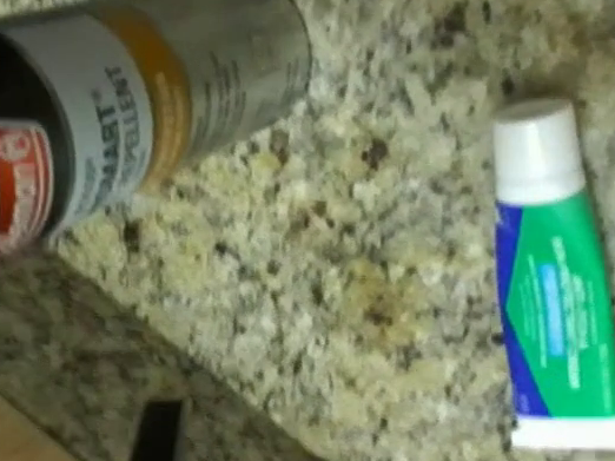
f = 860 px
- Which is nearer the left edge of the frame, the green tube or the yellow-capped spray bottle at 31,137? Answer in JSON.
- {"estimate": "the yellow-capped spray bottle"}
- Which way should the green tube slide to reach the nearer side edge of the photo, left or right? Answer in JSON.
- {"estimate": "right"}
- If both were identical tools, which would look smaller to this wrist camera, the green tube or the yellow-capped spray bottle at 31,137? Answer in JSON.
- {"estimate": "the green tube"}
